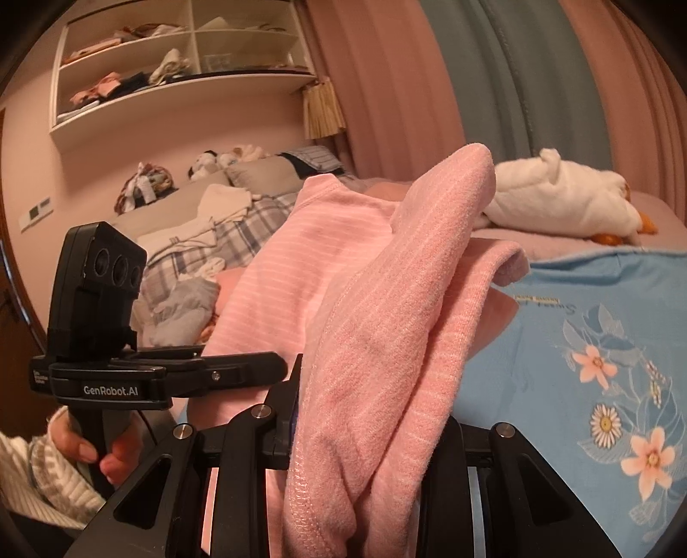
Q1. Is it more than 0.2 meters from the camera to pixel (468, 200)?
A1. No.

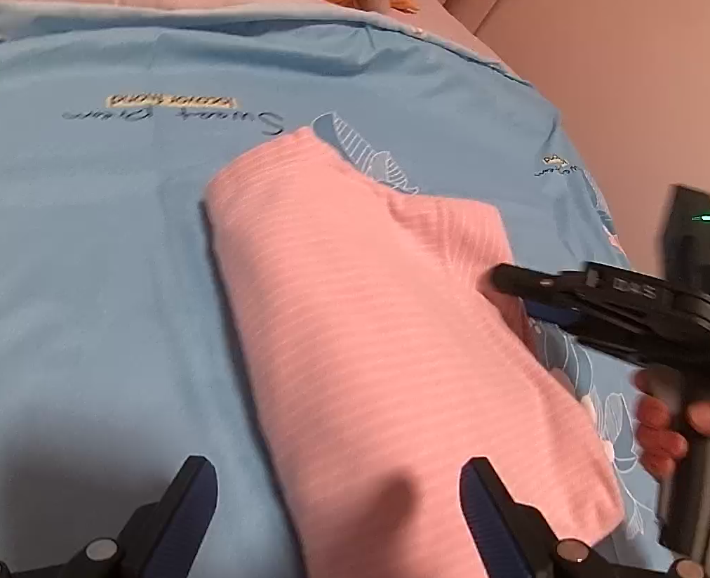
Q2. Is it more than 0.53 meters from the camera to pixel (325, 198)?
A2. No.

